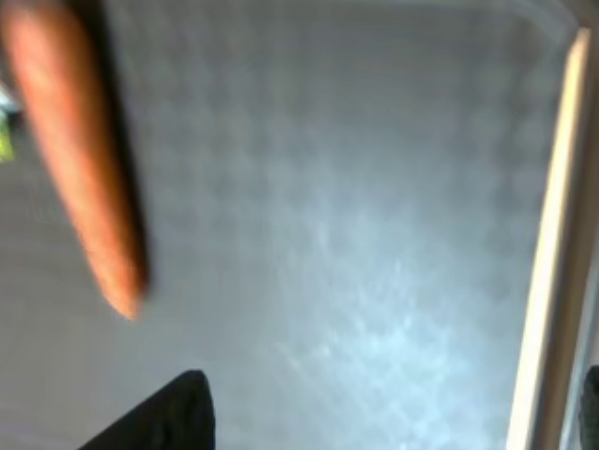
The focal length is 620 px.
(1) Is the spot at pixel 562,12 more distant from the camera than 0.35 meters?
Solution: No
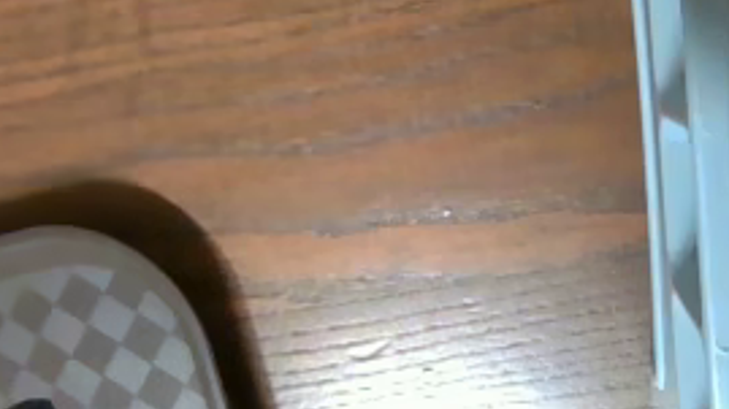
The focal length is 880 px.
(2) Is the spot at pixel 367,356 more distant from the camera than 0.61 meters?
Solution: No
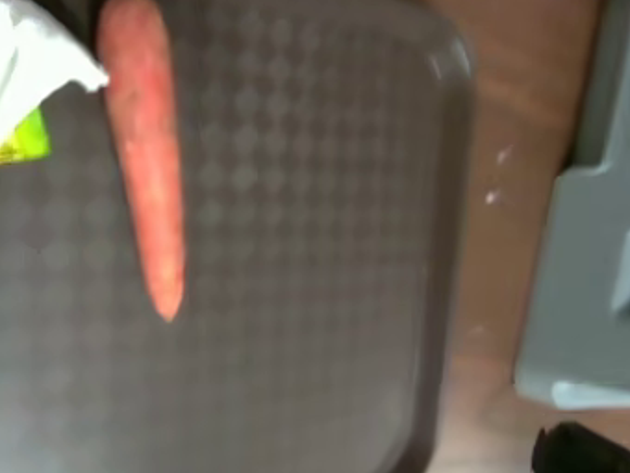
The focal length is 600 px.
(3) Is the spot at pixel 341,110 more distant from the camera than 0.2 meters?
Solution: Yes
